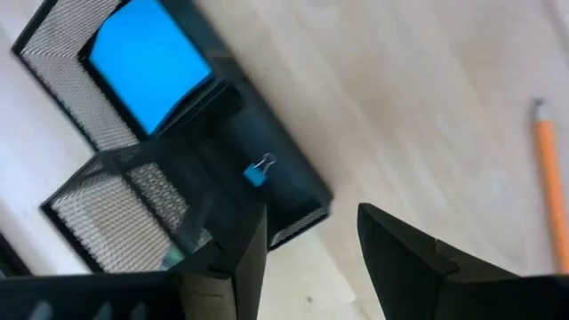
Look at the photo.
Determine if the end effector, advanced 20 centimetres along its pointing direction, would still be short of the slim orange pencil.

No.

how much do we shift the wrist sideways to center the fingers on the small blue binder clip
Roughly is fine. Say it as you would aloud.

Left: three centimetres.

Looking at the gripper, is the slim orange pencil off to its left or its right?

Right.

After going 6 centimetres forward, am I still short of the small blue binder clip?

Yes.

